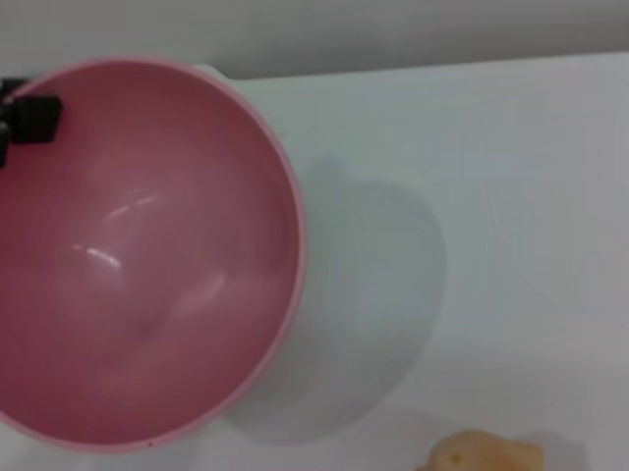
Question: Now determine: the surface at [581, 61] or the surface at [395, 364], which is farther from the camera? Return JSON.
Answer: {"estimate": "surface at [581, 61]"}

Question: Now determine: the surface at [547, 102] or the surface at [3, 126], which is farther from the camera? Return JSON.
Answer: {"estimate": "surface at [547, 102]"}

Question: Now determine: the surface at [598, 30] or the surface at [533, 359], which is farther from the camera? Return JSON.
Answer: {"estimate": "surface at [598, 30]"}

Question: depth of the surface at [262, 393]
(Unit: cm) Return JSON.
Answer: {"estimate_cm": 32.3}

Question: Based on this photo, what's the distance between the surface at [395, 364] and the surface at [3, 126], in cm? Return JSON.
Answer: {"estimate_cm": 21.2}

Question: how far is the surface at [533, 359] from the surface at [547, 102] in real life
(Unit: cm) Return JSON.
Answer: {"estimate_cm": 15.8}

